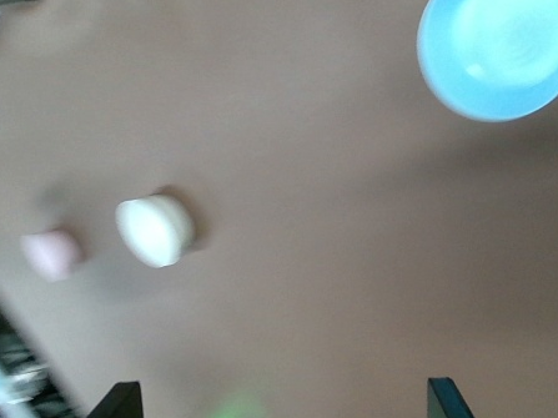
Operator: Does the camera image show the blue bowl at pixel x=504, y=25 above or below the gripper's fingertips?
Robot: Above.
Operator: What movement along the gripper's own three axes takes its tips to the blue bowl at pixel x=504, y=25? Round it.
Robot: Right: 6 inches, up: 7 inches, forward: 10 inches.
